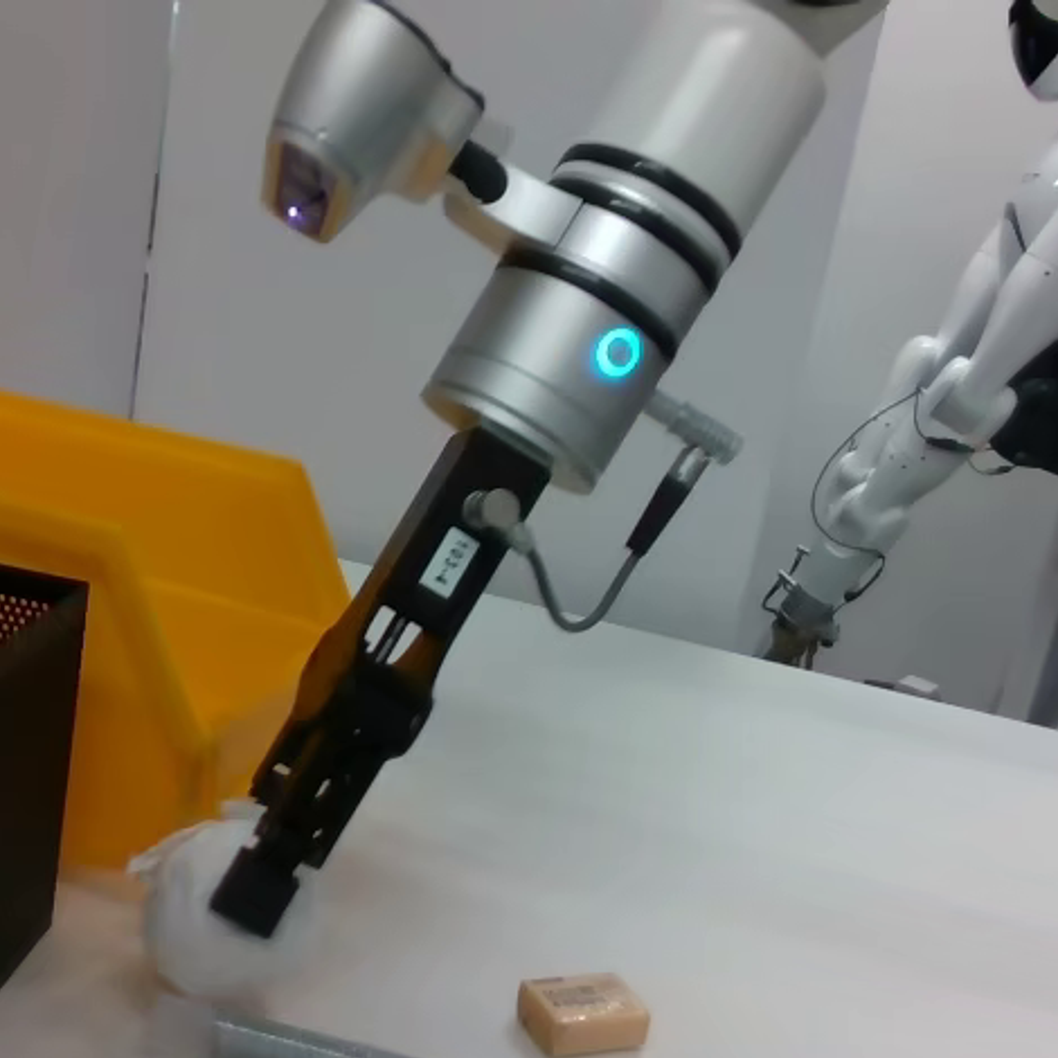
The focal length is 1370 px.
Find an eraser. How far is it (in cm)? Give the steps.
Location: (570, 1014)
Opposite edges: (521, 1020), (647, 1010)
Span in the image = √((647 - 521)² + (1020 - 1010)²) = 126 px
Actual span ≈ 3.6 cm
Depth = focal length · actual span / span in the image = 1370 · 3.6 / 126 = 39.1 cm
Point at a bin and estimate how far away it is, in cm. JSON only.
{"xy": [196, 539], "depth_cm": 54.3}
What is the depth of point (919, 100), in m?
2.256
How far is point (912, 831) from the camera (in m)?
0.582
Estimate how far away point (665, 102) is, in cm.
35.3
